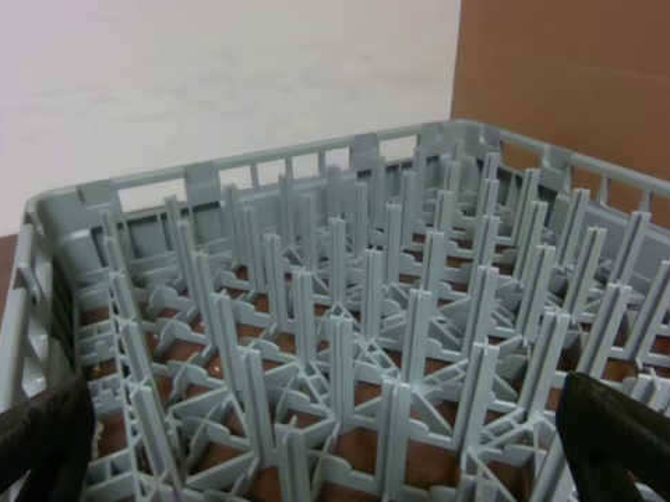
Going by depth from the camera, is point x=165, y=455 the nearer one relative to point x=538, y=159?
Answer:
yes
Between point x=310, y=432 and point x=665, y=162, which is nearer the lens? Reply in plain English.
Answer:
Of point x=665, y=162 and point x=310, y=432, the camera is closer to point x=310, y=432.
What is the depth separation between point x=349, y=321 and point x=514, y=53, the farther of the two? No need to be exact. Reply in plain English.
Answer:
Depth-wise, point x=514, y=53 exceeds point x=349, y=321 by 0.33 metres.
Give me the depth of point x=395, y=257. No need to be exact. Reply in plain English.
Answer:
Point x=395, y=257 sits 0.41 metres from the camera.
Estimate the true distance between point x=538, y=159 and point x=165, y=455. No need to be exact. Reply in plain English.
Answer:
The Euclidean distance from point x=538, y=159 to point x=165, y=455 measures 0.44 metres.
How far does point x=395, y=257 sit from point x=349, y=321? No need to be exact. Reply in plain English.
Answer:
Measured point to point, point x=349, y=321 and point x=395, y=257 are 0.18 metres apart.
